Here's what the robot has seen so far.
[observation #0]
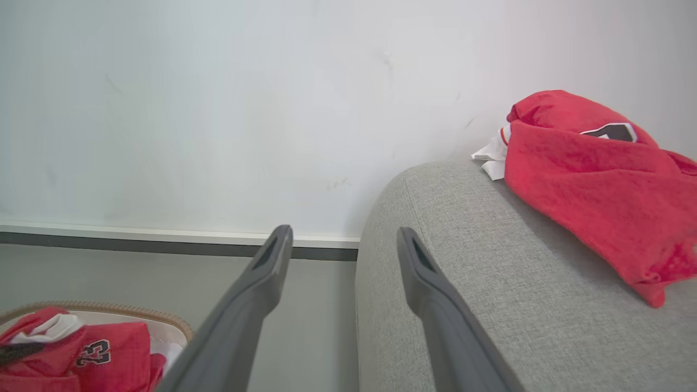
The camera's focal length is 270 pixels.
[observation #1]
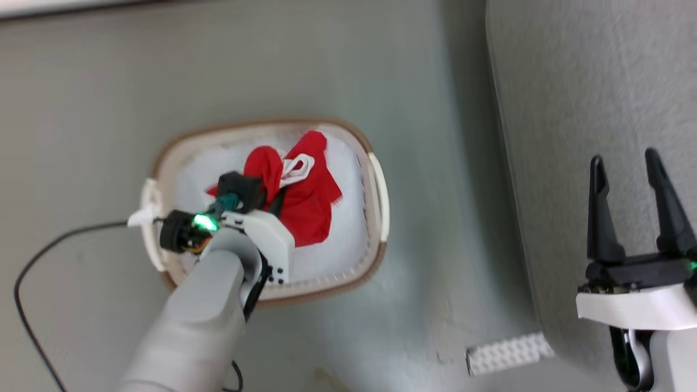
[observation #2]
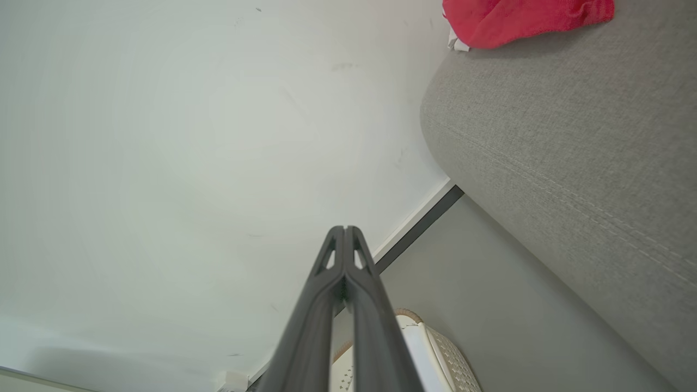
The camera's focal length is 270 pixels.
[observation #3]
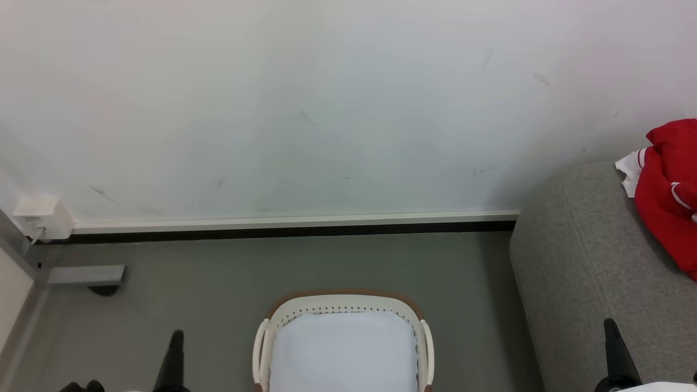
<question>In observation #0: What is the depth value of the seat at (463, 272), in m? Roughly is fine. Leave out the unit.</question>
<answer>0.20</answer>
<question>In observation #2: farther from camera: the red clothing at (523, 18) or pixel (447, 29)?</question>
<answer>pixel (447, 29)</answer>
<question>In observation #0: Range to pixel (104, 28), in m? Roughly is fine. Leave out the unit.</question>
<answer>0.35</answer>
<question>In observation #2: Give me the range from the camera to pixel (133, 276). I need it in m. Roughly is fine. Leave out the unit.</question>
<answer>0.67</answer>
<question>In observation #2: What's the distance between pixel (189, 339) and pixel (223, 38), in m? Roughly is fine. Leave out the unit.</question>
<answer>0.85</answer>
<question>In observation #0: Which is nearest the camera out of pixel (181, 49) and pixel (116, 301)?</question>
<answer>pixel (181, 49)</answer>
